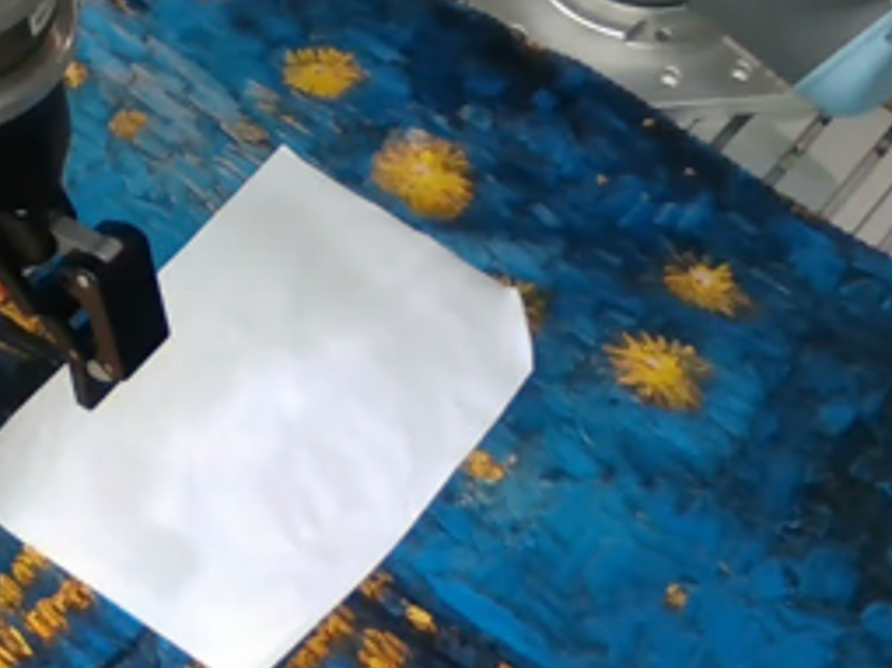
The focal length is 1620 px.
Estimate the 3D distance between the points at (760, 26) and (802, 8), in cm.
3.6
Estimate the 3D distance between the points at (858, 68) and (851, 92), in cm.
1.7
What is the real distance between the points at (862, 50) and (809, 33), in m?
0.03
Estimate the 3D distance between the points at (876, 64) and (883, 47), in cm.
1.0
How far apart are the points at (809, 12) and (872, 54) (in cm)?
4.0
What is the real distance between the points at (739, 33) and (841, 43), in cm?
6.9
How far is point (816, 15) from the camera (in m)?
0.87
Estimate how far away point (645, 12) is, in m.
1.00
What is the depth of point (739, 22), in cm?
91.4
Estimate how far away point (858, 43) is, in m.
0.86
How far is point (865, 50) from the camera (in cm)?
86.0
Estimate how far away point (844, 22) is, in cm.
86.2
